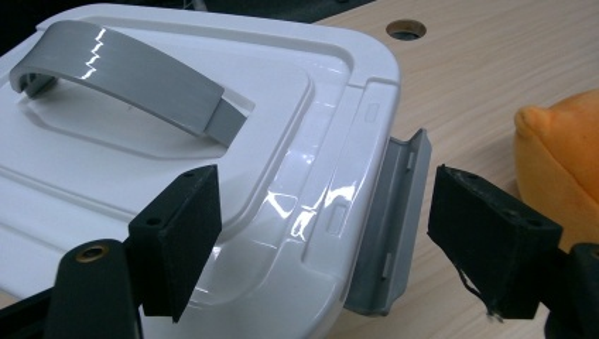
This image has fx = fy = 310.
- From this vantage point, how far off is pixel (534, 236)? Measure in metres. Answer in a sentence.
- The distance between the lens and pixel (534, 236) is 0.065m.
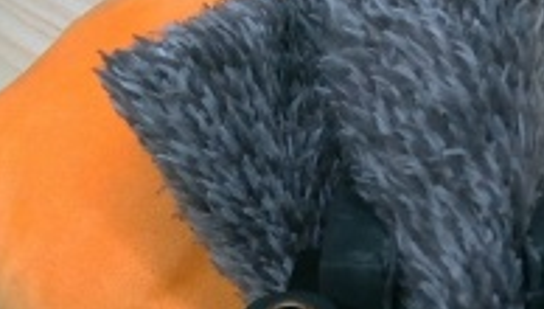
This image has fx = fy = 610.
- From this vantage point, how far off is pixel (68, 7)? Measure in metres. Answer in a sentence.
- The distance between the lens and pixel (68, 7) is 0.268m.
